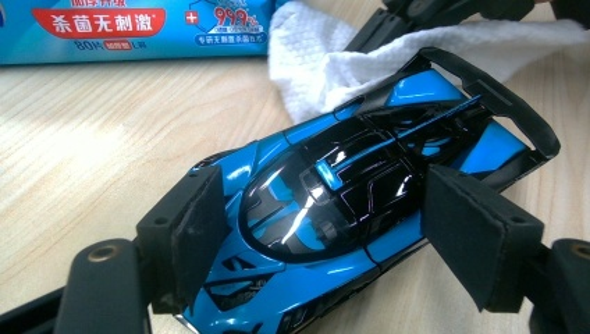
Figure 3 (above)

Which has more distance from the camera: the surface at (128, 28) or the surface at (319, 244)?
The surface at (128, 28).
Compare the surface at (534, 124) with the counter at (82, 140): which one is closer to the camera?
The surface at (534, 124).
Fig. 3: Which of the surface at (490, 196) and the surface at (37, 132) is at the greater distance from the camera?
The surface at (37, 132).
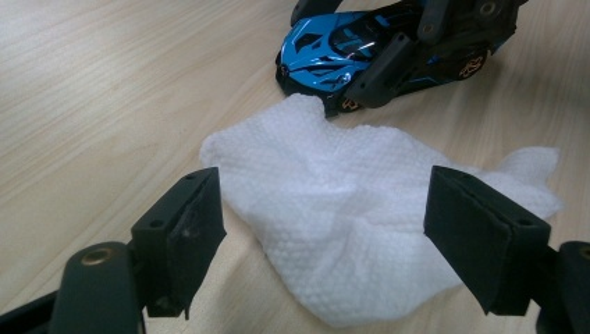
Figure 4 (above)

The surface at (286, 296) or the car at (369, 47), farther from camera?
The car at (369, 47).
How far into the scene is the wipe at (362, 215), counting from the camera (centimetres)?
13.3 cm.
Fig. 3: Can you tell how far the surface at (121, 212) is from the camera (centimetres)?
12.7 cm.
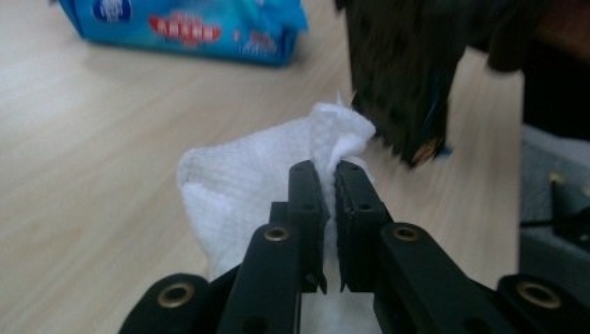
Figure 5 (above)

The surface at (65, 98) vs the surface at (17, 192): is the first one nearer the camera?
No.
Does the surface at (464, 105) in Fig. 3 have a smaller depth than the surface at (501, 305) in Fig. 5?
No.
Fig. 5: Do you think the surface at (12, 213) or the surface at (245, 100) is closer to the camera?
The surface at (12, 213).
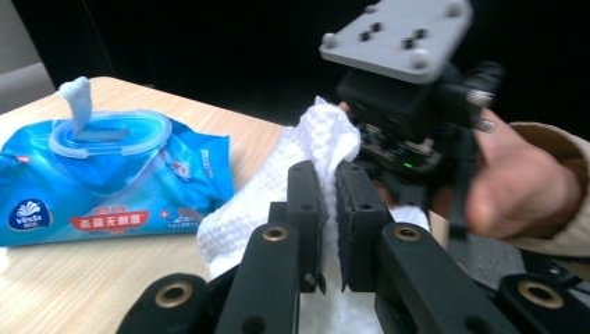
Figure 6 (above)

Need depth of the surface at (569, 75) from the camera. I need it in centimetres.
66.9 cm.
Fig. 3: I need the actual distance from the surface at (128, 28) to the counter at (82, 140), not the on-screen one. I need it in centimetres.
6.2 cm.
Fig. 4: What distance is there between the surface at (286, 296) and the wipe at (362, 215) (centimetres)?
4.7 cm.
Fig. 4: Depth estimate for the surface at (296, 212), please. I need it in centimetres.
12.4 cm.
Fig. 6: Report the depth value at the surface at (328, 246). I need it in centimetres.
8.8 cm.
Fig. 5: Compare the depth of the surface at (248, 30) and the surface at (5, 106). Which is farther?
The surface at (248, 30).
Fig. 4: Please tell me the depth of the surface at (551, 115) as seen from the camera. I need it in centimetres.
19.4 cm.
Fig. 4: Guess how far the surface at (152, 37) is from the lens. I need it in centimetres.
20.9 cm.
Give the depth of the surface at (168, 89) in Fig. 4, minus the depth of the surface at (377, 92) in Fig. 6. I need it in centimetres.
5.6 cm.
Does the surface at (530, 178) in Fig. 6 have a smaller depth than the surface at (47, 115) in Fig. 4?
Yes.
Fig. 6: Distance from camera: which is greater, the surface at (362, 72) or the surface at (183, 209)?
The surface at (183, 209).
